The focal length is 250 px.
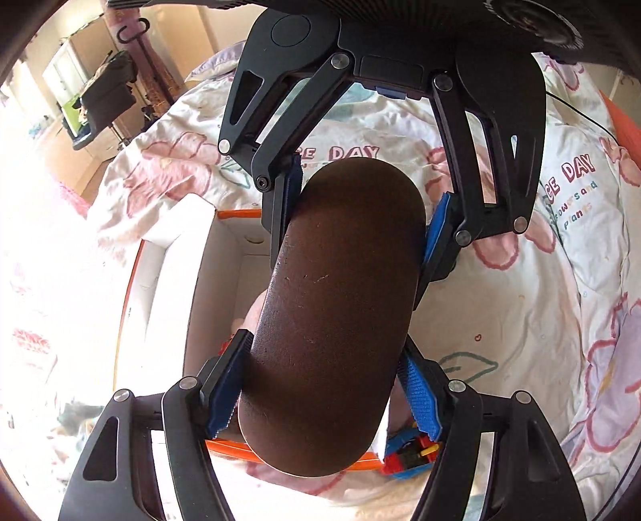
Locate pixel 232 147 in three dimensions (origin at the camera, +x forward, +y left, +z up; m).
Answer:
(0.090, 0.037, 0.052)

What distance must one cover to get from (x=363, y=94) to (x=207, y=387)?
0.58 meters

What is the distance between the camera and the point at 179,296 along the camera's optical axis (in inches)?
9.36

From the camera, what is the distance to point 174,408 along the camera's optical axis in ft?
0.19

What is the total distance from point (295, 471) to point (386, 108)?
550mm

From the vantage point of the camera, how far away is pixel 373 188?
0.11 metres

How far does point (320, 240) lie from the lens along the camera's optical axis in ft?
0.34

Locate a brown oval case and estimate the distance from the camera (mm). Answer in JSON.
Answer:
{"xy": [333, 317], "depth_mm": 95}

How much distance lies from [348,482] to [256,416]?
8.57 inches

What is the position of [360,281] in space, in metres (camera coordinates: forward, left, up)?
(0.098, -0.016, -0.004)

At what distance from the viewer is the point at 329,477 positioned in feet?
0.68

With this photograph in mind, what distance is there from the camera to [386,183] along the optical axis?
0.11 meters

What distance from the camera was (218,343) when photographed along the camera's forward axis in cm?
25.2

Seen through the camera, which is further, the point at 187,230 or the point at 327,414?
the point at 187,230

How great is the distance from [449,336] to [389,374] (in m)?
0.22

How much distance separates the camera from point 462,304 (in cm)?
27.9

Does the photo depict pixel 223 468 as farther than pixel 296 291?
Yes

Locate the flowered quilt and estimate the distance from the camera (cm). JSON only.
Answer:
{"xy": [521, 321], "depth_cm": 24.8}

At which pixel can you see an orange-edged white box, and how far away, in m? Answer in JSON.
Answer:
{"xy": [216, 257], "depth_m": 0.255}
